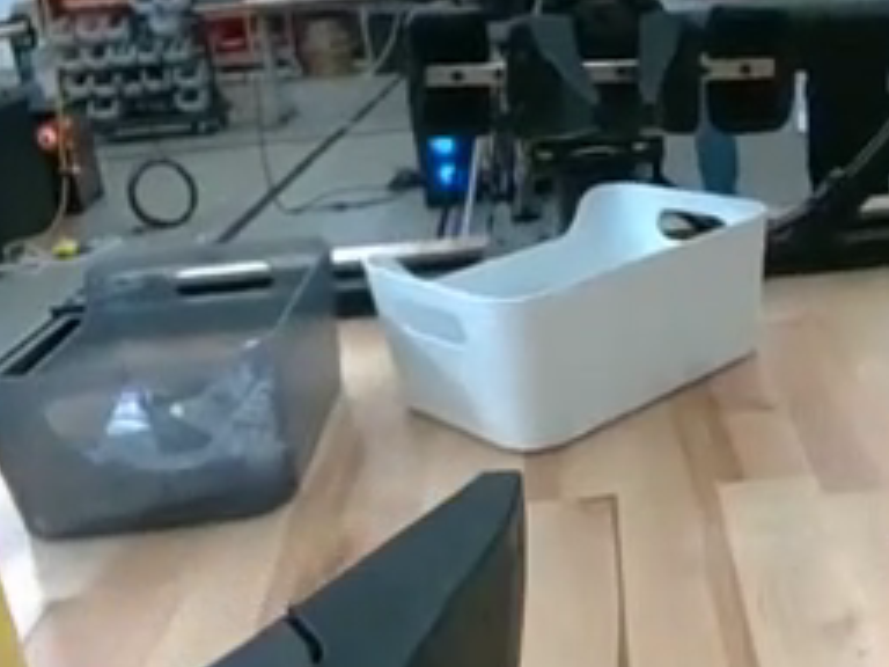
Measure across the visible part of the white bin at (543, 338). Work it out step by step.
Real size ≈ 19.7 cm
Edge pixels: (401, 374), (760, 256)
Size in the image = √((760 − 401)² + (374 − 256)²) = 378 px
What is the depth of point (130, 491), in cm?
49.3
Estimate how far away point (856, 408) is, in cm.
55.4
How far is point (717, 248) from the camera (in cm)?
57.4
